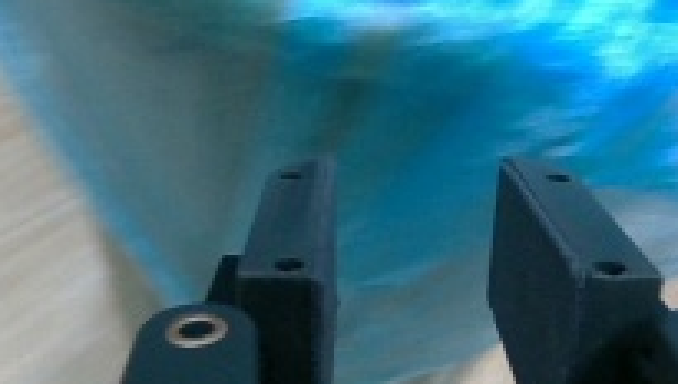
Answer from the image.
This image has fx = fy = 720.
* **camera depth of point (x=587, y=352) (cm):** 8
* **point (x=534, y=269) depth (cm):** 9
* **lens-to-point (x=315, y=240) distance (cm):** 8
